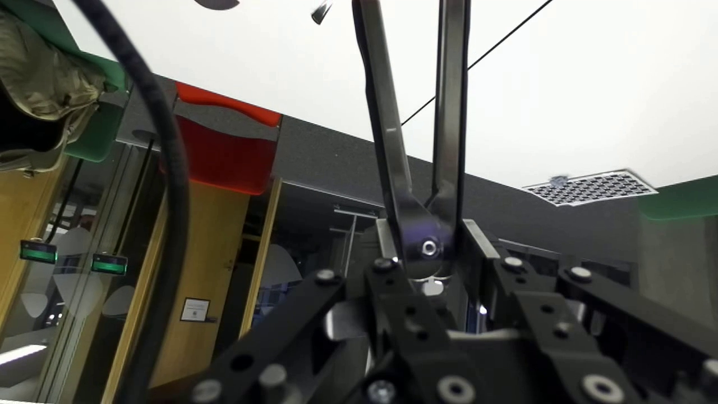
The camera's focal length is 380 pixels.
Input: distance from camera to pixel (635, 181)?
Output: Approximately 3.5 ft.
Input: Work out how far pixel (100, 221) is from pixel (311, 96).
Output: It's about 11.3 ft.
Input: Tell me the distance from the viewpoint to pixel (90, 83).
Output: 4.9 ft.
